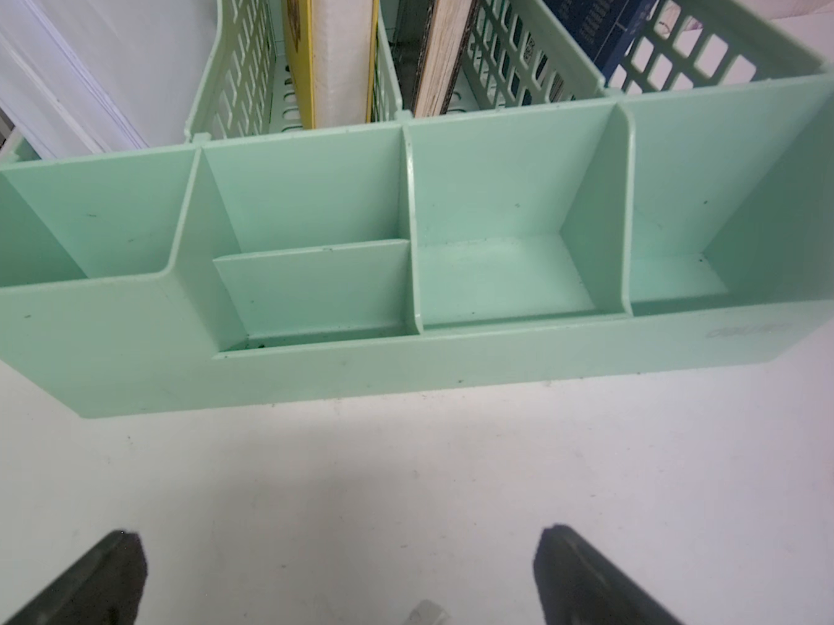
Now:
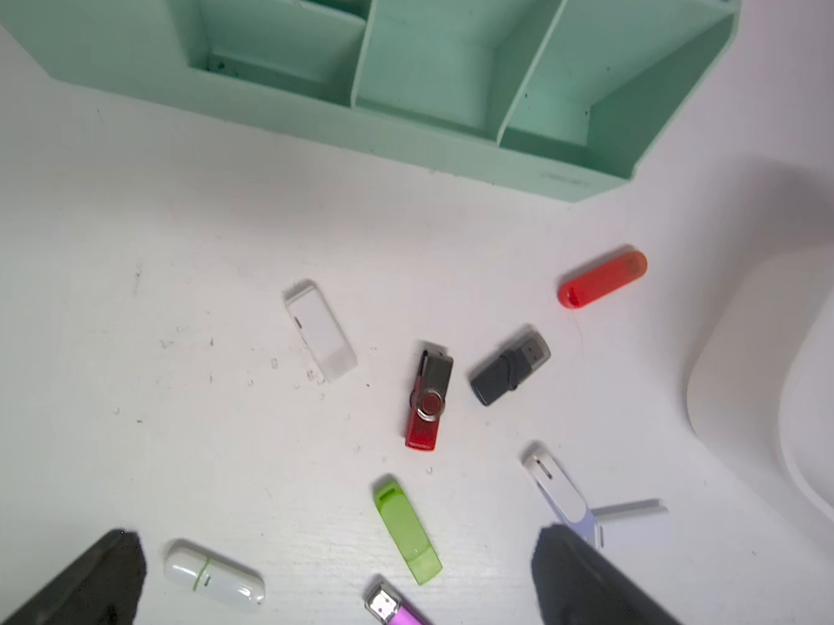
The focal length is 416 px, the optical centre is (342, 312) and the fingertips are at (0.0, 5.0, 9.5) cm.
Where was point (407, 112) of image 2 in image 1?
[490, 320]
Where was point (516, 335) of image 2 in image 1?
out of view
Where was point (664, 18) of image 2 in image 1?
[758, 117]
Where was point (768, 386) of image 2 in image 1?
out of view
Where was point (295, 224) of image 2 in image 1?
[386, 512]
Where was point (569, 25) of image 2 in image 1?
[644, 169]
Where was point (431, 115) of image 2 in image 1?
[521, 314]
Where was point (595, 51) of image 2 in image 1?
[682, 188]
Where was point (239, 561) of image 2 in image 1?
out of view
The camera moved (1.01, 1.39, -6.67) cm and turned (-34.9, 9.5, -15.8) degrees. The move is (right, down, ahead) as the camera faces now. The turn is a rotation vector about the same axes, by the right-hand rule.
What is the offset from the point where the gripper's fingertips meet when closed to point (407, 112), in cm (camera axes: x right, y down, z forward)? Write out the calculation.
Match in image 1: (490, 320)
Lens distortion: small
With the camera's turn undone = (490, 320) rotated by (34.9, -9.5, 15.8) degrees = (462, 83)
Shift in x = 462 - 407 = 55 px
Pixels from centre = 462 - 342 = 120 px
Depth = (focal length · move right - pixels from centre · move ahead) / shift = (416 · 1.01 - 120 · (-6.67)) / 55 = (420.16 - (-800.4)) / 55 = 1220.56 / 55 = 22.2 cm
Right of the camera ≈ 3.4 cm
Down from the camera ≈ -10.0 cm
Offset = (right, down, depth) - fingertips = (3.4, -10.0, 22.2) - (0.0, 5.0, 9.5) = (3.4, -15.0, 12.7) cm
Between the fingers? no
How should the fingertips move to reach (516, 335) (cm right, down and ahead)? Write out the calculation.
Match in image 1: out of view, so can't triangulate
Estimated depth ≈ 26.5 cm
Right of the camera = (x - centre x) · depth / focal length = (516 - 342) · 26.5 / 416 = 11.1 cm
Down from the camera = (y - centre y) · depth / focal length = (335 - 312) · 26.5 / 416 = 1.5 cm
Offset = (right, down, depth) - fingertips = (11.1, 1.5, 26.5) - (0.0, 5.0, 9.5) = (11.1, -3.5, 17.0) cm
Between the fingers? no
